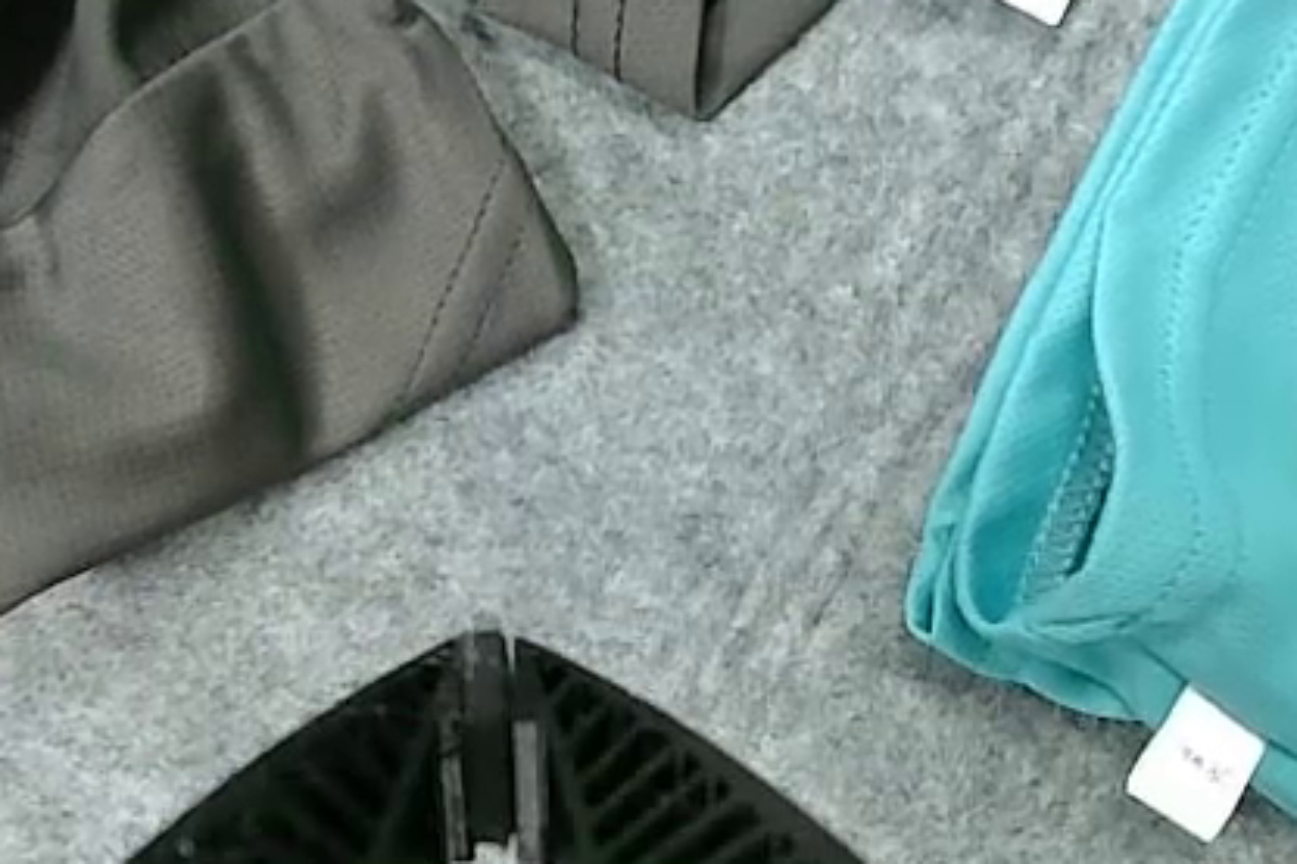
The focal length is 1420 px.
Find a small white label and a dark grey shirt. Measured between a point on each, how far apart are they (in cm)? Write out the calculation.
Small white label: pixel (1192, 768), depth ≈ 19.0 cm
Dark grey shirt: pixel (135, 241), depth ≈ 18.0 cm
Offset in the image plane ≈ 15.4 cm
Depth offset = 19.0 − 18.0 = 1.0 cm
Distance = √(offset in the image plane² + depth offset²) = √(15.4² + 1.0²) = 15.4 cm
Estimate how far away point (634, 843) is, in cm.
10.4
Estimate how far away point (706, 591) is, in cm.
20.6
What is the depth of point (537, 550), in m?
0.207
